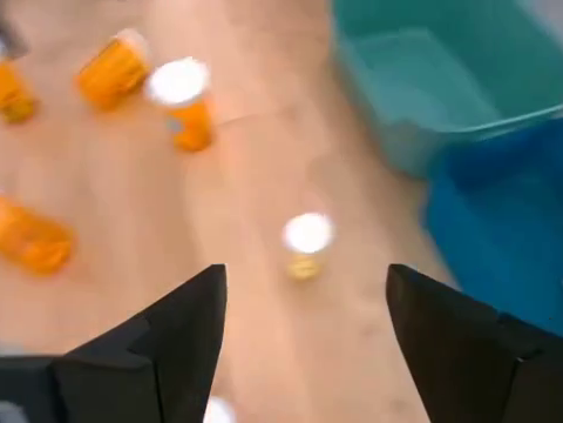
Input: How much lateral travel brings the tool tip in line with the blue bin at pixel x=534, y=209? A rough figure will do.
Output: About 0.20 m to the right.
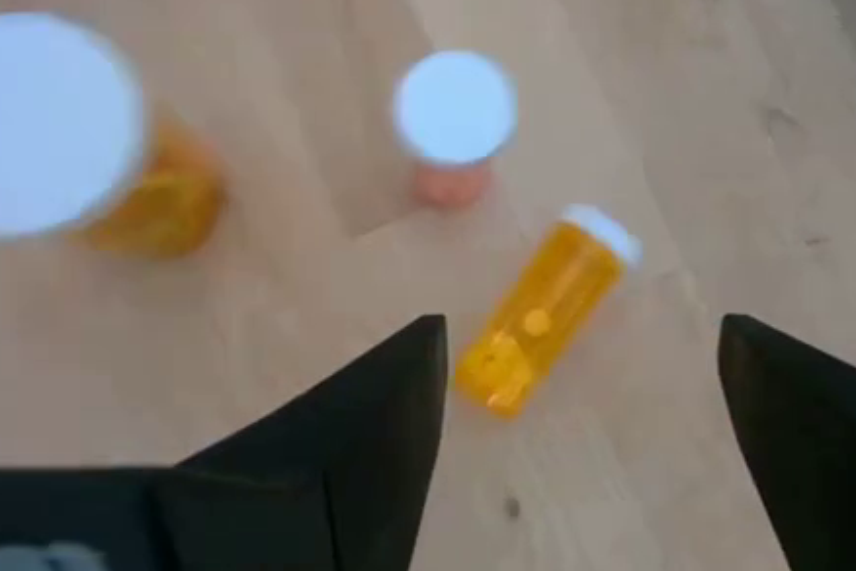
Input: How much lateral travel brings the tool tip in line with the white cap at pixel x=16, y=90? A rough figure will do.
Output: About 0.11 m to the left.
